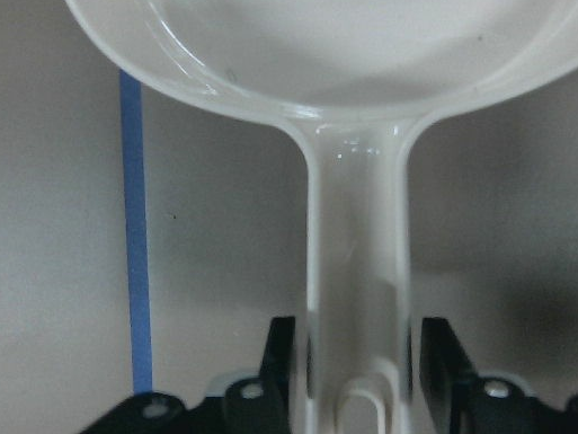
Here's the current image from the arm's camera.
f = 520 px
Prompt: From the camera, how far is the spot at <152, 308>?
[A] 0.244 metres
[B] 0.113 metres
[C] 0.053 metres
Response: A

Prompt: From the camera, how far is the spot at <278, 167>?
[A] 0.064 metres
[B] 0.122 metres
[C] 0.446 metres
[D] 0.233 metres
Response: D

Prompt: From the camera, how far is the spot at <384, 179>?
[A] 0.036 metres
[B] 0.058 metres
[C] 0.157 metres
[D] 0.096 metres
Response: C

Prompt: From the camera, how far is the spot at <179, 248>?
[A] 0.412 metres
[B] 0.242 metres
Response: B

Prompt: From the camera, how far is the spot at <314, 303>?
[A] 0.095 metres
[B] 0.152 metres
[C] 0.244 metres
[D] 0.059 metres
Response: B

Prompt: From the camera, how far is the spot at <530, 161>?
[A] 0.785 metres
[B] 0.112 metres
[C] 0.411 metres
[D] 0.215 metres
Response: D

